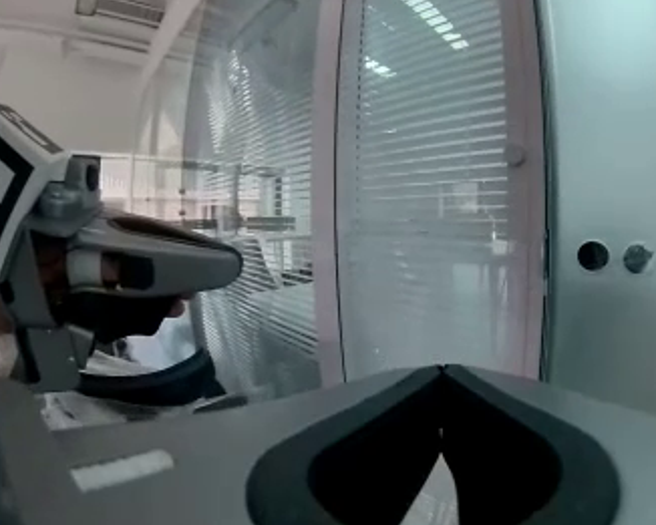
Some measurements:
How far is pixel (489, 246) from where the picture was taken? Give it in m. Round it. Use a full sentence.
Looking through the camera, pixel (489, 246) is about 0.39 m away.
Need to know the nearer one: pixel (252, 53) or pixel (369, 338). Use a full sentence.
Of pixel (252, 53) and pixel (369, 338), the shallower in depth is pixel (369, 338).
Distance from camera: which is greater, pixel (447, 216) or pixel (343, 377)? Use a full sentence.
Out of pixel (447, 216) and pixel (343, 377), the one further from the camera is pixel (343, 377).
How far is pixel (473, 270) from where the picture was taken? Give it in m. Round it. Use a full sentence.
From the lens, pixel (473, 270) is about 0.42 m away.
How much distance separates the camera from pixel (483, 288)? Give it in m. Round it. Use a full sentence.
Seen from the camera, pixel (483, 288) lies at a depth of 0.41 m.
